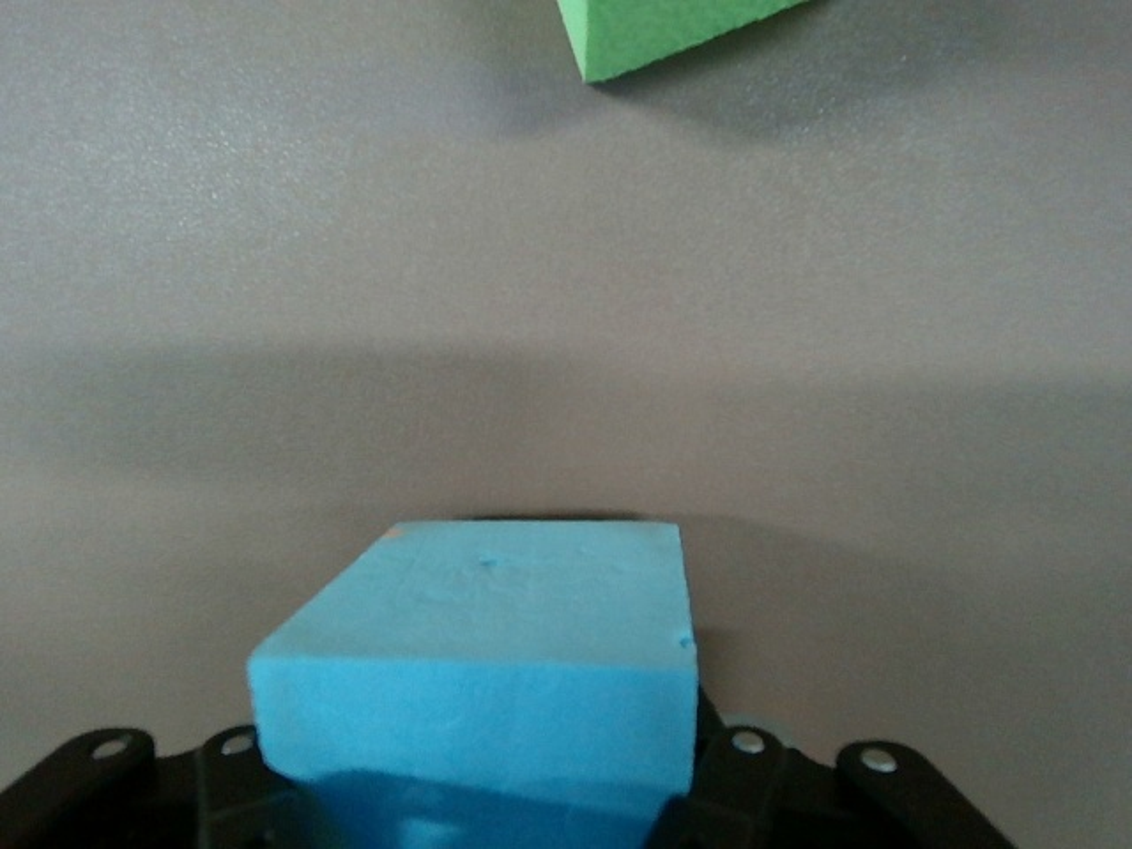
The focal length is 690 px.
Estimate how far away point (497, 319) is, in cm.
15.5
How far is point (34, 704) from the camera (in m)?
0.181
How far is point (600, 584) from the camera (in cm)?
11.4
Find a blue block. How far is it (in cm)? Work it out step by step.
Position in the image: (485, 685)
Edge pixels: (252, 685), (696, 685)
Apparent span = 696 − 252 = 444 px
Physical span ≈ 6.0 cm
Distance = focal length × physical span ÷ apparent span = 690 × 6.0 ÷ 444 = 9.3 cm
